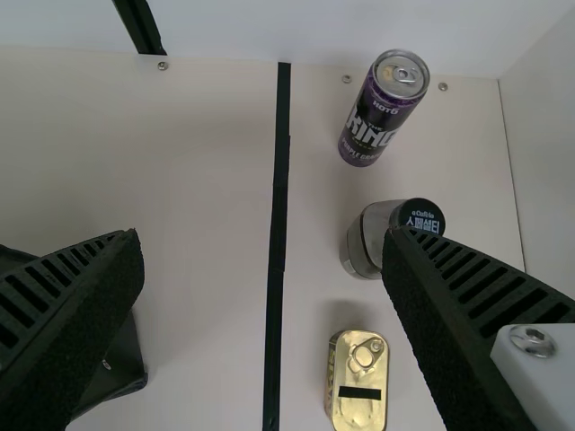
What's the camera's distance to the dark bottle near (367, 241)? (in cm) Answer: ~31.2 cm.
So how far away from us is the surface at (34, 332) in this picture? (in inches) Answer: ~2.7 in.
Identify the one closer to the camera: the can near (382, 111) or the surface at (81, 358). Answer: The surface at (81, 358).
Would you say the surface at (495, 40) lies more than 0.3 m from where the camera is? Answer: Yes.
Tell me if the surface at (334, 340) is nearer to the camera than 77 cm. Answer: Yes.
